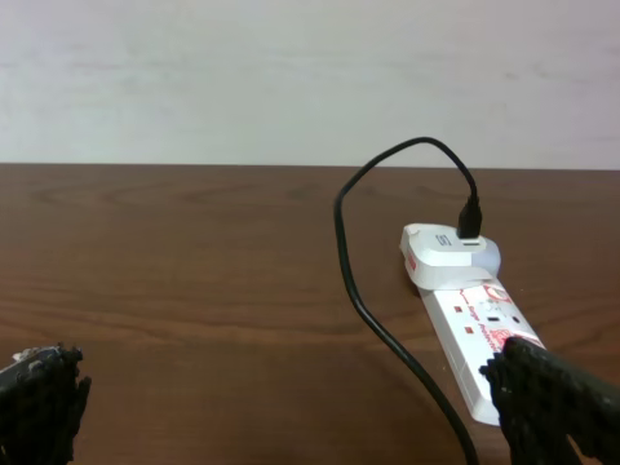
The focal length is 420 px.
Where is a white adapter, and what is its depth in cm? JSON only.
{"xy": [452, 265], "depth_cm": 32.8}
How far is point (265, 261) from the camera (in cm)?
41.8
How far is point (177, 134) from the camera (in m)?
0.61
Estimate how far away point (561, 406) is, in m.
0.07
